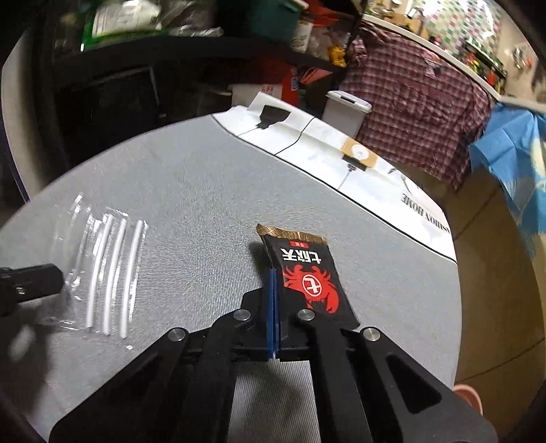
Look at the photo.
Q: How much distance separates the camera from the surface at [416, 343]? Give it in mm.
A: Close to 126 millimetres.
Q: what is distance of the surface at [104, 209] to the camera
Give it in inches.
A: 5.9 inches or so.
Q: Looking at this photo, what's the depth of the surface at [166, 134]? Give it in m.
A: 0.238 metres.
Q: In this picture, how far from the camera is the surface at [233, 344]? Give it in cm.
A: It's roughly 6.5 centimetres from the lens.
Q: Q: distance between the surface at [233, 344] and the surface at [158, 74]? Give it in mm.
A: Close to 509 millimetres.
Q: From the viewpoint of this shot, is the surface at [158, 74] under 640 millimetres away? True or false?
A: True.
